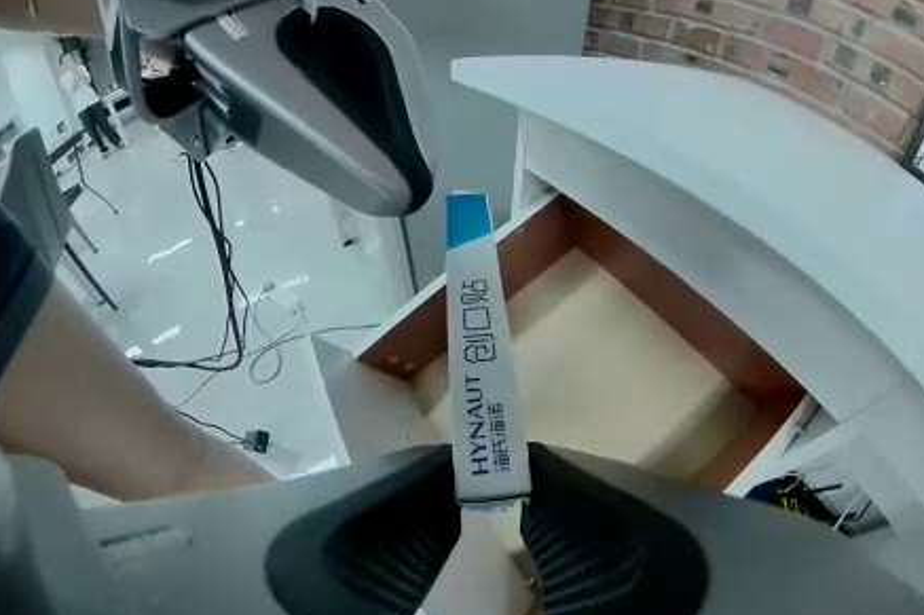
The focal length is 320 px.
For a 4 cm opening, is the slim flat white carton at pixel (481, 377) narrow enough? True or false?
true
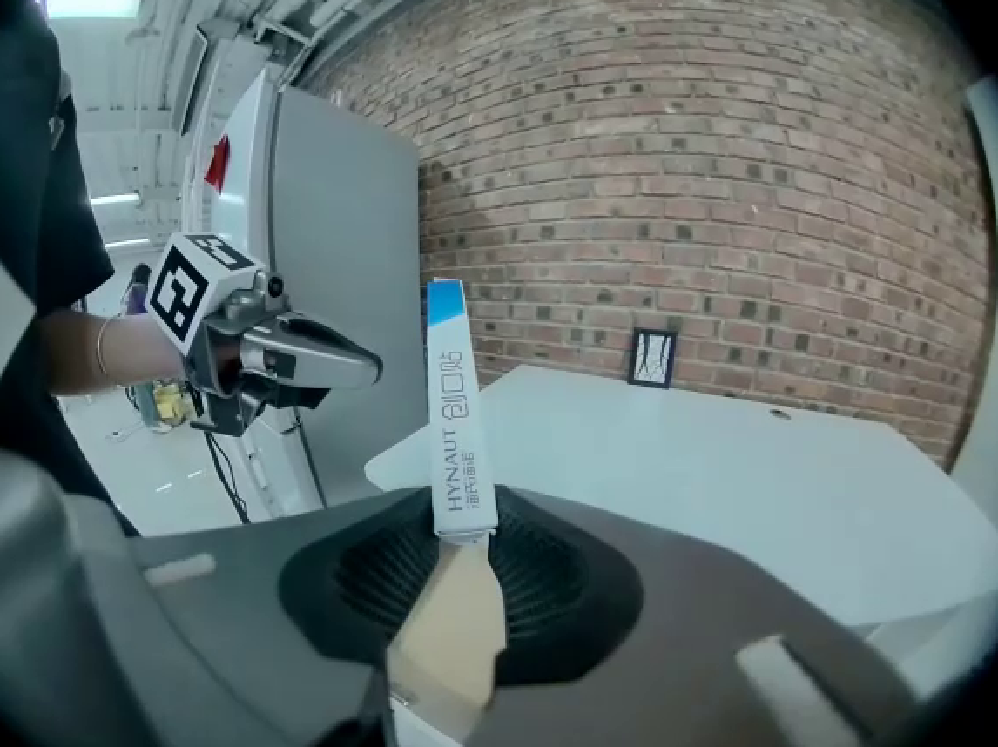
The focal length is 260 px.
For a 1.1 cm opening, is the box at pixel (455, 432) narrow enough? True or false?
false
